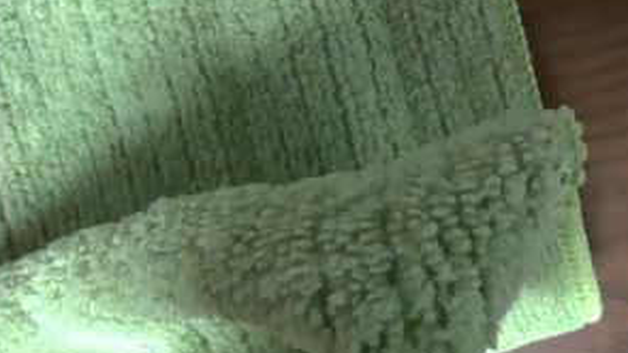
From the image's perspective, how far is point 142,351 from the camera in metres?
0.14

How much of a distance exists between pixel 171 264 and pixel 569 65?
0.307 ft

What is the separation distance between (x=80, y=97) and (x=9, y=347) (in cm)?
5.4

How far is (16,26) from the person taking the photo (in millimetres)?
163

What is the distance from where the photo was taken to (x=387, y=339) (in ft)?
0.26

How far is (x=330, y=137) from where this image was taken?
0.16 metres

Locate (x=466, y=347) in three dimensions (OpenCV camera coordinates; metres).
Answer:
(0.018, 0.020, 0.080)

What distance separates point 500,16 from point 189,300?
0.09 m

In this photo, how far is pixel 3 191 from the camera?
16.8cm

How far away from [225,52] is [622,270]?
0.340 feet

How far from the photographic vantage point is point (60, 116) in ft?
0.54

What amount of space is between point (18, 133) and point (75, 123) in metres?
0.01

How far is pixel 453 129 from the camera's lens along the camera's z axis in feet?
0.51

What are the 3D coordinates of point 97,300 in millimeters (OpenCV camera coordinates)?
(-41, 24, 143)

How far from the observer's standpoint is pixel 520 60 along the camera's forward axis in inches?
5.91

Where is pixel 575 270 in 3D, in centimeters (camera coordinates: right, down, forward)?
(6.0, 2.2, 15.3)

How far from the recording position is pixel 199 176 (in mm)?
163
